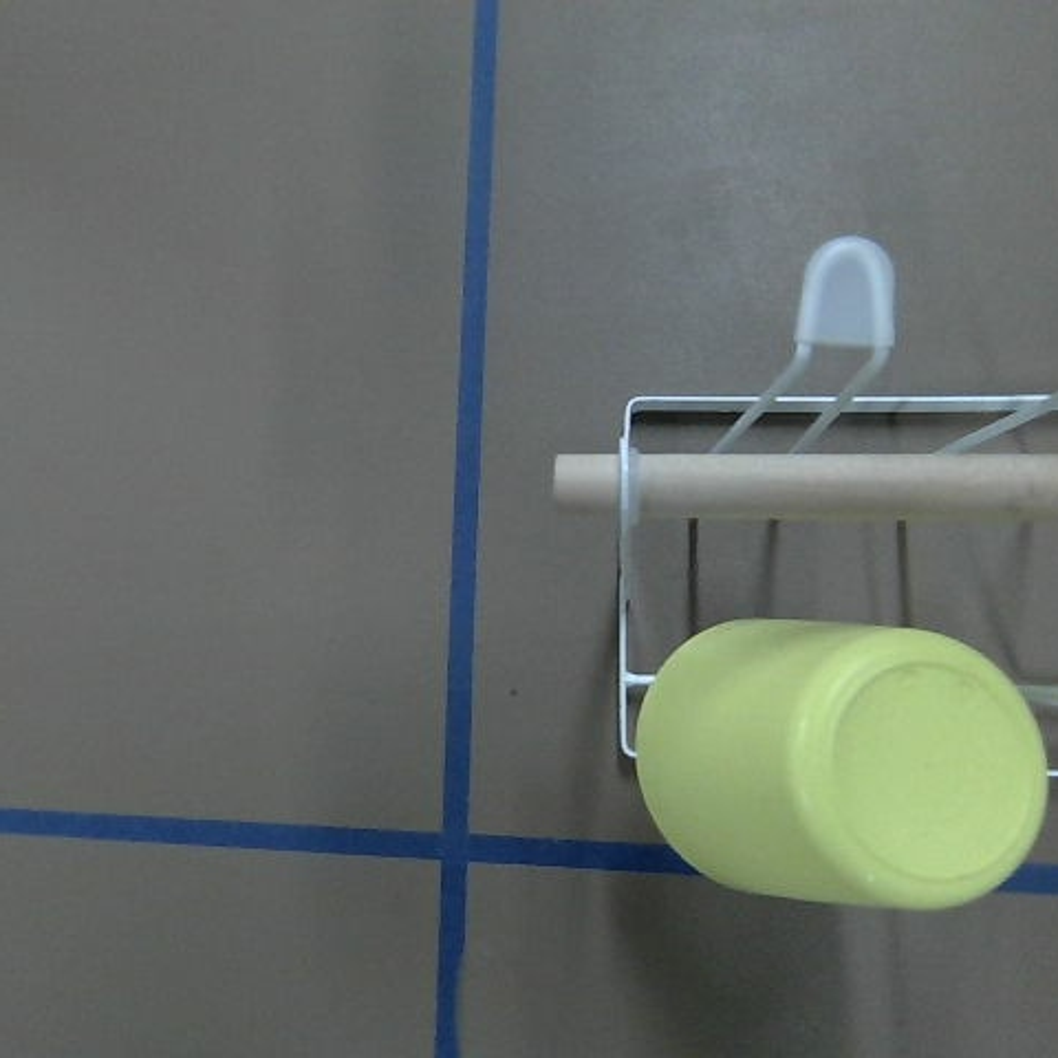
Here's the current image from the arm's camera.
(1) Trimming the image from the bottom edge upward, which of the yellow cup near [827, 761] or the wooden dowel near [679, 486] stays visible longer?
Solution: the wooden dowel
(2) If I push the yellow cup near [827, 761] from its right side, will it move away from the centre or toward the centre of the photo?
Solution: toward the centre
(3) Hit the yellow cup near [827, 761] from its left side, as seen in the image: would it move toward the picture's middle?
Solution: no
